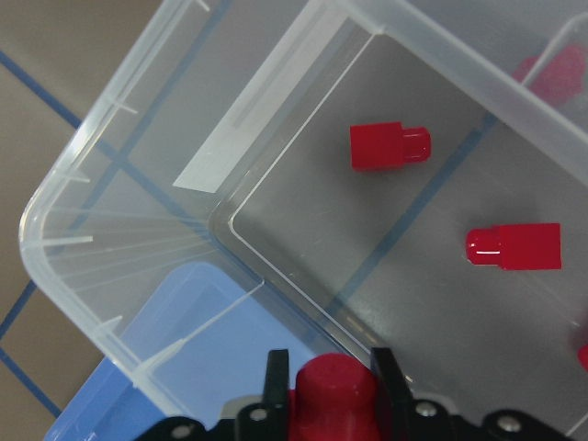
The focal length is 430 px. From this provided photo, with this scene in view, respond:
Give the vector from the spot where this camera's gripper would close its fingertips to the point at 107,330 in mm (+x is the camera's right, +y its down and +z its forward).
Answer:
(-105, -5, 47)

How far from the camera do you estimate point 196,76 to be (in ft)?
0.759

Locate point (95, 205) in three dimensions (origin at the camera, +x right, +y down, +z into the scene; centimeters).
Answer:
(-11.3, -0.9, 23.9)

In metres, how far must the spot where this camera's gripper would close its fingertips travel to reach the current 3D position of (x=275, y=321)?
0.170

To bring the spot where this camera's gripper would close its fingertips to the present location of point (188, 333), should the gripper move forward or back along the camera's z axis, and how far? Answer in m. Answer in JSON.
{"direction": "forward", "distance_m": 0.084}

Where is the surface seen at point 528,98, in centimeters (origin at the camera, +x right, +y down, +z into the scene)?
(8.3, -4.4, 15.2)

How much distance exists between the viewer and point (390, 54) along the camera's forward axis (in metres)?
0.335

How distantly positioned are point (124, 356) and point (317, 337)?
17.4 centimetres

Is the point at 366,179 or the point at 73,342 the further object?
the point at 73,342

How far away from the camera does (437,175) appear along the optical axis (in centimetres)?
33.1

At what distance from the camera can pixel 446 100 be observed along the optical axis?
0.327m

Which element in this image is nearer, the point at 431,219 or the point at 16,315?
the point at 431,219

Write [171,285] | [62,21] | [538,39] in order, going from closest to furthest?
[171,285]
[538,39]
[62,21]

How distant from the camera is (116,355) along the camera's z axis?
20.6cm

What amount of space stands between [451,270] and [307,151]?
14.9cm

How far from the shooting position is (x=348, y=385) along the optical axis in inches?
5.54

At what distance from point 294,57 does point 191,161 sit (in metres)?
0.102

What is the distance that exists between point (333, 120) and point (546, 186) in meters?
0.167

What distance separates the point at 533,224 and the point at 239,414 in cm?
24.9

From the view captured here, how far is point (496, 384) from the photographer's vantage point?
0.325m

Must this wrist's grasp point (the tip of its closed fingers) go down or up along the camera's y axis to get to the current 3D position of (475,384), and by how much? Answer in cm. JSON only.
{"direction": "down", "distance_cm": 6.8}

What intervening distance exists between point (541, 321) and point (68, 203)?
1.071ft

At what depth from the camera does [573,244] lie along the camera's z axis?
1.016ft

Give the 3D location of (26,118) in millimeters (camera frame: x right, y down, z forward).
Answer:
(-267, -102, 419)

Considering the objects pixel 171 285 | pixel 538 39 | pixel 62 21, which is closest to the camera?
pixel 171 285

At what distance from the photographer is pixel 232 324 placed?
28.5 cm
